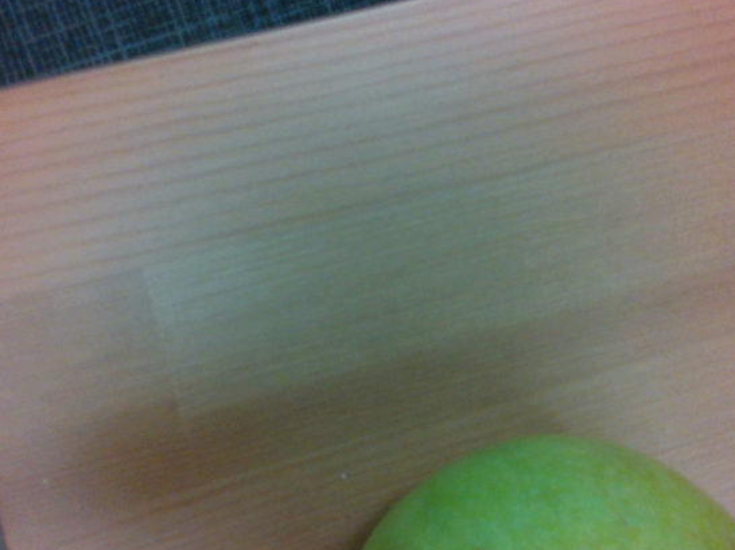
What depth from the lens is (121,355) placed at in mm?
160

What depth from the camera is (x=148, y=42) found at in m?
0.59

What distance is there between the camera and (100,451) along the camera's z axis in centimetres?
16.0

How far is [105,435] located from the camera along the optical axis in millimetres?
160

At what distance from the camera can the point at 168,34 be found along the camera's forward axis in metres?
0.60

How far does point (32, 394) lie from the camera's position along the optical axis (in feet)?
0.52

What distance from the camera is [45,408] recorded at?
15.9cm
